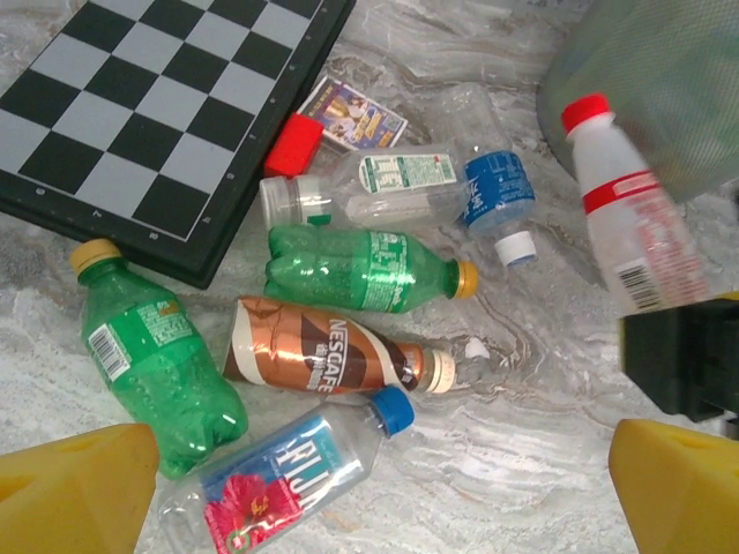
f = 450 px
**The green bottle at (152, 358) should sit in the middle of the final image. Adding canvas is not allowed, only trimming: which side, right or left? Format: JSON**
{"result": "right"}

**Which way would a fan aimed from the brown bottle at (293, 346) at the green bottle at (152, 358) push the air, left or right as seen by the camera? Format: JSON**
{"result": "left"}

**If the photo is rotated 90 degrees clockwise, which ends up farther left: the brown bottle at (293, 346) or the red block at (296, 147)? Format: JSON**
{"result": "the brown bottle"}

